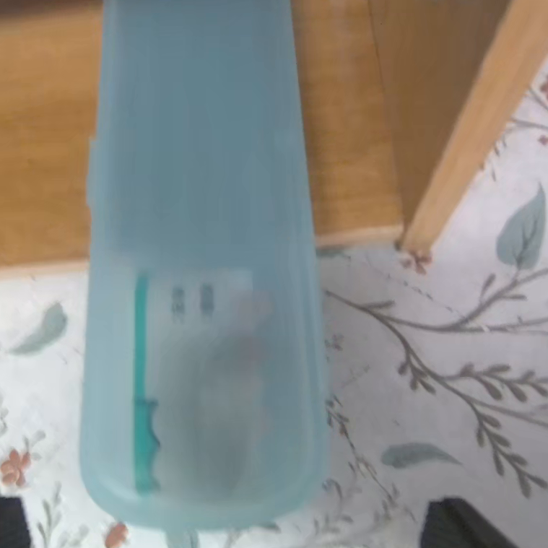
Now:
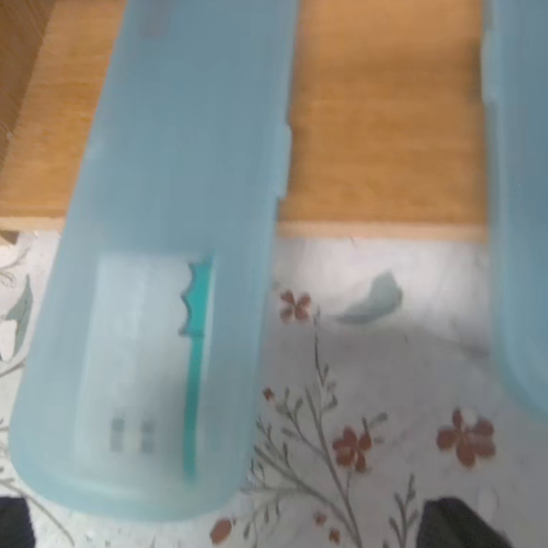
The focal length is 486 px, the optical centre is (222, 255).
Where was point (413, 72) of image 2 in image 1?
[64, 117]
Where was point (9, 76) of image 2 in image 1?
out of view
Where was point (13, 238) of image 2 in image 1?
out of view
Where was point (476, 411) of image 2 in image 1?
hidden
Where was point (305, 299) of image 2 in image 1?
out of view
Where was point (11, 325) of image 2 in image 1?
out of view
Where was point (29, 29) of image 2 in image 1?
out of view
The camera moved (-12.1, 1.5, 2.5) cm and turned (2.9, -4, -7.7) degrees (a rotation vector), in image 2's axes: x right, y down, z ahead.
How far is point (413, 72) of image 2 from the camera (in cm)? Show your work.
In image 1: (64, 117)
Lens distortion: small, but non-square pixels can throw off triangulation
Depth ≈ 19.1 cm
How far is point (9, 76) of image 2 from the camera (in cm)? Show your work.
In image 1: out of view, so can't triangulate
Depth ≈ 21.6 cm
